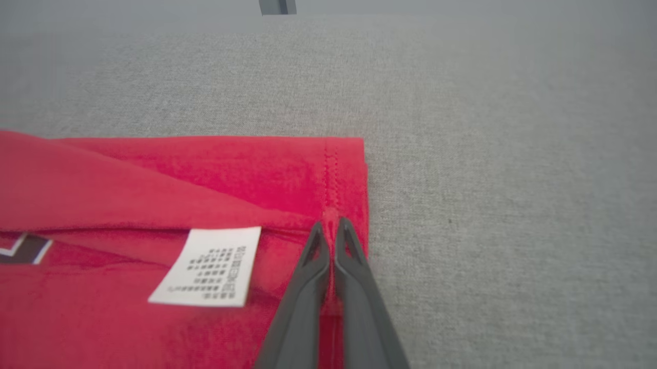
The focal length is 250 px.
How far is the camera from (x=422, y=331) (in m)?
0.09

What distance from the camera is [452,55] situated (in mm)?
174

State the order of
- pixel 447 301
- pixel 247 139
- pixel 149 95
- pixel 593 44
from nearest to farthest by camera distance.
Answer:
1. pixel 447 301
2. pixel 247 139
3. pixel 149 95
4. pixel 593 44

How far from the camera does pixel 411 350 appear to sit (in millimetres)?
85

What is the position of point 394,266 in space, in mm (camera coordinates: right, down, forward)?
(26, 24, 98)

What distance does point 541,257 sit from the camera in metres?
0.10

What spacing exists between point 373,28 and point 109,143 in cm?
19.8

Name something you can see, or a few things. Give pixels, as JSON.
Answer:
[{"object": "white care label", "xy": [210, 266]}, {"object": "red hem", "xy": [333, 168]}]

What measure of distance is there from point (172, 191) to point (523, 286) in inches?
5.59

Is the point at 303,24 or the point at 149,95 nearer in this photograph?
the point at 149,95

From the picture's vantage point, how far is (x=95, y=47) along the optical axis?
0.22 metres

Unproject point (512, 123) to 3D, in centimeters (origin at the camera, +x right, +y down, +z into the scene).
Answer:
(10.1, -4.5, 13.7)

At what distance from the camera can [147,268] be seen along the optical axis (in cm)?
9.3

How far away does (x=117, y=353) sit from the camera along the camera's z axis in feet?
0.26

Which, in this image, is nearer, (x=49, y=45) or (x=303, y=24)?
(x=303, y=24)

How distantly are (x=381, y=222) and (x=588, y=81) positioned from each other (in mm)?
179

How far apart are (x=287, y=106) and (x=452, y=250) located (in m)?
0.12

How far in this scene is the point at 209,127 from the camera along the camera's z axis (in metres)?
0.14
